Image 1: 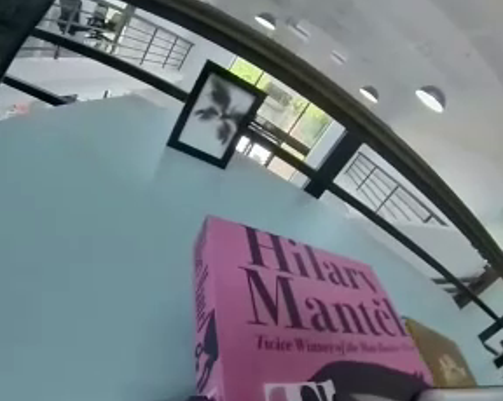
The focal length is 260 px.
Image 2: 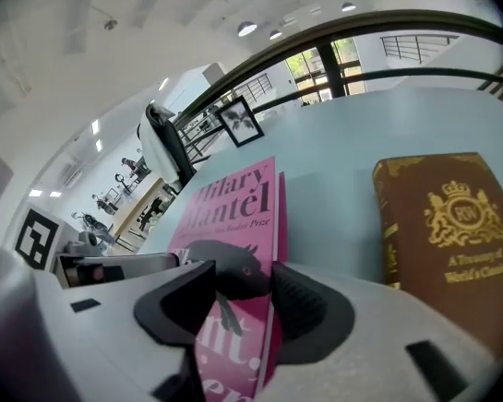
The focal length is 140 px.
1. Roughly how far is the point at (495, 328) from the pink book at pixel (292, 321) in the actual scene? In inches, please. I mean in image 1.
67.8 inches
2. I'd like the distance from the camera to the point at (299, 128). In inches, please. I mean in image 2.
14.5 inches
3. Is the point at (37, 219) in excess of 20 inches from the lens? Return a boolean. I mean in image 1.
false
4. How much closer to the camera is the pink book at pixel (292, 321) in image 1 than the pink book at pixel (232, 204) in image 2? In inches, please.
1.2 inches
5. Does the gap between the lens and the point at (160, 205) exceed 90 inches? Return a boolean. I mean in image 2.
false
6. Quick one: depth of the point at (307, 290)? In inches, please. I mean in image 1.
5.8 inches
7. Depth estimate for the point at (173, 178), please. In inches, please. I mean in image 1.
14.2 inches
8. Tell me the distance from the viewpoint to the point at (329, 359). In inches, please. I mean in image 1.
4.3 inches
